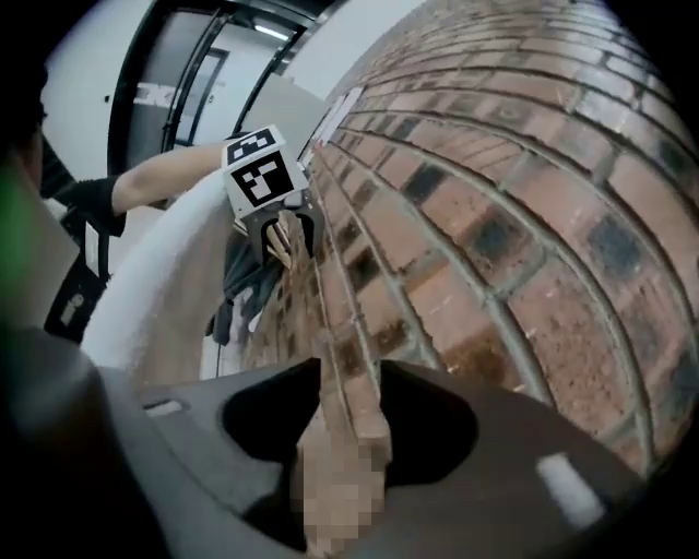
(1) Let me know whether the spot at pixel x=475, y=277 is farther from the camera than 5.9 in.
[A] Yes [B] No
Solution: B
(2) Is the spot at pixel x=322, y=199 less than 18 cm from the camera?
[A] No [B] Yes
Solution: A
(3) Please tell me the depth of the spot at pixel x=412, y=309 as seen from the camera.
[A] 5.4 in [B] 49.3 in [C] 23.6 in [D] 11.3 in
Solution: A
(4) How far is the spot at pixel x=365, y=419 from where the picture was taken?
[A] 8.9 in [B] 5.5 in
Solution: B
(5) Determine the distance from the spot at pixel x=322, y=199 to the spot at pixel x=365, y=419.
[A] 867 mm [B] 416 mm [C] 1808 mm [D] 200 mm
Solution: B
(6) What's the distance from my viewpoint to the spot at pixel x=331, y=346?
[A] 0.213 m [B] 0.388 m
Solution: A
